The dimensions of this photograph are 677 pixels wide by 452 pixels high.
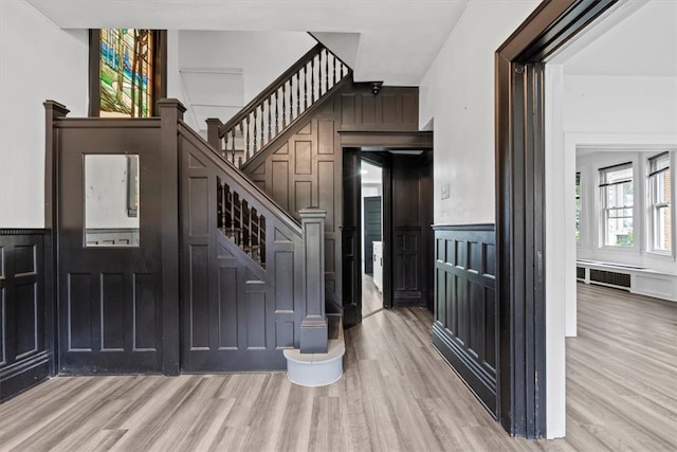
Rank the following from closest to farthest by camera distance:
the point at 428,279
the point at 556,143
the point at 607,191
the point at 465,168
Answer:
the point at 556,143 → the point at 465,168 → the point at 428,279 → the point at 607,191

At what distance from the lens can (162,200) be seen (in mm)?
2836

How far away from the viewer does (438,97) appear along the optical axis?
10.7 feet

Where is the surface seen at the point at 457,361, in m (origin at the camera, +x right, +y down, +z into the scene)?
(1.00, 1.14, 2.81)

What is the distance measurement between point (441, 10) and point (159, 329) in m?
3.44

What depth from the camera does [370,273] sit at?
9.70 metres

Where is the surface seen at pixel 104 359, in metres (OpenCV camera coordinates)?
(-1.98, 1.13, 2.82)

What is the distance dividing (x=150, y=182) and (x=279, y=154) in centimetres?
152

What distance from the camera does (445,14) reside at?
261 cm

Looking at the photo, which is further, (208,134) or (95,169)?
(208,134)

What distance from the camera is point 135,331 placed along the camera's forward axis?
2826 mm

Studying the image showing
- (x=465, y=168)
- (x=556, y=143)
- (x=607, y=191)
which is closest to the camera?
(x=556, y=143)

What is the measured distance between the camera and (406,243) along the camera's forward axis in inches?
209

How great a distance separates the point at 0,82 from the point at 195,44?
3863mm

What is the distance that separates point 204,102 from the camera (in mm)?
5820

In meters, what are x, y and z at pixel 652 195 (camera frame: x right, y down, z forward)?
(5.59, -0.55, 5.94)

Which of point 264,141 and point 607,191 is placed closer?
point 264,141

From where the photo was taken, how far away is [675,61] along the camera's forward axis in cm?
294

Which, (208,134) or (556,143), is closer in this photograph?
(556,143)

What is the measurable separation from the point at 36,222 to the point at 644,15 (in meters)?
4.70

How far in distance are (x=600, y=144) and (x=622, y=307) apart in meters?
3.16

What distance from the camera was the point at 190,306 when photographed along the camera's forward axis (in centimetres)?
285

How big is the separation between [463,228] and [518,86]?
1113mm
